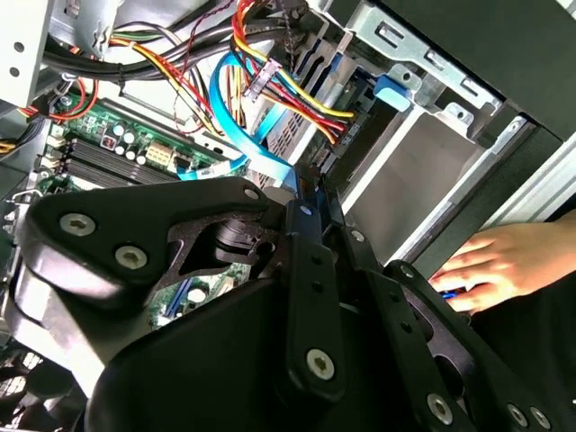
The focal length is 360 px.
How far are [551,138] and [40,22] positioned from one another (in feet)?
0.729

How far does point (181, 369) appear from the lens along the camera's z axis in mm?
60

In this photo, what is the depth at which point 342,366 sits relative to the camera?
2.61 inches

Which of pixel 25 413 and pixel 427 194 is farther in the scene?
pixel 25 413

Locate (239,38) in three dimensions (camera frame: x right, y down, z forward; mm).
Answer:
(-20, -75, 151)

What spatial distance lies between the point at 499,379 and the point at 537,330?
1.582ft

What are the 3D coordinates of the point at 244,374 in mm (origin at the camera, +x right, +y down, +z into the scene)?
(-8, 29, 65)

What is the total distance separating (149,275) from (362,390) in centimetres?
4.8

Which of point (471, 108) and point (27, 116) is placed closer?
point (471, 108)

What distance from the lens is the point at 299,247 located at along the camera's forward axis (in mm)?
95

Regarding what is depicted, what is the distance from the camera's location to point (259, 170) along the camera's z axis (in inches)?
6.34

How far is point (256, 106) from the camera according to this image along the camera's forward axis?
300mm

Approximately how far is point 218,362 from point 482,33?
0.153 meters

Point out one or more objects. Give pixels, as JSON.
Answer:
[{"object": "blue data cable", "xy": [222, 112]}]

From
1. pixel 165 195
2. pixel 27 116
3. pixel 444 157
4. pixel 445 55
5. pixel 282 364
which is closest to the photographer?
pixel 282 364

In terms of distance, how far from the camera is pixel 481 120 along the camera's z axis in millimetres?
170

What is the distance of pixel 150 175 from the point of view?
31.8cm

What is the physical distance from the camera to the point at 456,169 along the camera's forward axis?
212mm
